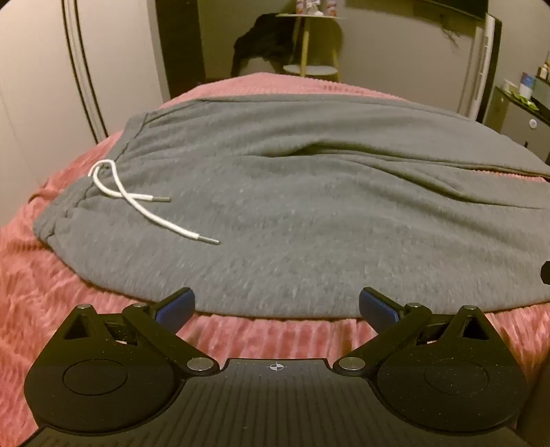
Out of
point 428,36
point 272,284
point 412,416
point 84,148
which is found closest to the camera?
point 412,416

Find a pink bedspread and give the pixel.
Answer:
[41, 275]

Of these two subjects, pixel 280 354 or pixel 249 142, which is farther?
pixel 249 142

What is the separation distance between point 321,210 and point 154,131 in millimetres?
308

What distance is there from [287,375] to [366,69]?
207.0 centimetres

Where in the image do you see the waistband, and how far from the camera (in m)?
[75, 196], 0.272 m

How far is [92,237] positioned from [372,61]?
200.9 cm

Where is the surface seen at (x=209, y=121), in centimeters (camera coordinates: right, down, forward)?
(-10.6, -17.9, 38.3)

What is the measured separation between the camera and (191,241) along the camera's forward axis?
0.793 feet

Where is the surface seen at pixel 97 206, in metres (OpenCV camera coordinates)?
(-0.221, -0.032, 0.264)

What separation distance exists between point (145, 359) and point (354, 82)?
2108 millimetres

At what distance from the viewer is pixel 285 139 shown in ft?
1.099

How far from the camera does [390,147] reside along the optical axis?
0.328 metres

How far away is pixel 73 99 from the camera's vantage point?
77.4 cm

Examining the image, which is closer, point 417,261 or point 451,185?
point 417,261

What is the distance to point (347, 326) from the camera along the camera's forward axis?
0.593 ft

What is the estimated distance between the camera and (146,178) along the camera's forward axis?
28.9 centimetres

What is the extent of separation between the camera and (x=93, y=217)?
250 mm

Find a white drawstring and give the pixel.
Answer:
(131, 199)

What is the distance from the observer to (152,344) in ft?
0.227
